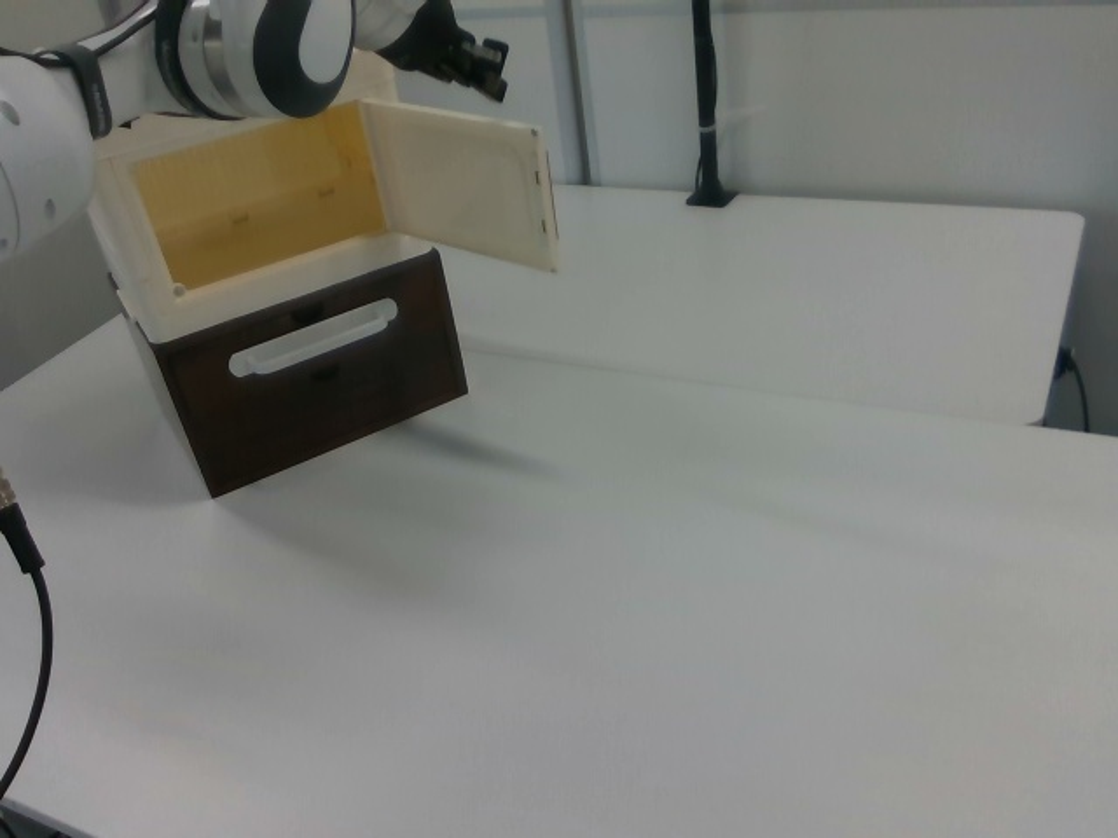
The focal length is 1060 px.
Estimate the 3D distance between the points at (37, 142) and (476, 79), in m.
0.474
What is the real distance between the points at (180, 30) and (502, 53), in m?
0.279
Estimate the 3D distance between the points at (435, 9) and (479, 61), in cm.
11.0
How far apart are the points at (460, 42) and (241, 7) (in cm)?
23.0
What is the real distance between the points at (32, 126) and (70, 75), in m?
0.163
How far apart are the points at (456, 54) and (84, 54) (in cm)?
31.2
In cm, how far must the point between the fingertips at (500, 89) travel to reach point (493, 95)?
2.0
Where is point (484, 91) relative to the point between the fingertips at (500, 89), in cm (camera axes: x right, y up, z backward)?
-1.4, -0.8, 2.1
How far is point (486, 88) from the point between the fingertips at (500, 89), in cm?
3.1
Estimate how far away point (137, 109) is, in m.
0.783
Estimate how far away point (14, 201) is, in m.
0.596
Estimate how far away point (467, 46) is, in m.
0.924
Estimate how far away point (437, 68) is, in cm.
96.4
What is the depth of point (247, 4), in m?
0.734
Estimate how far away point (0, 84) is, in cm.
58.2
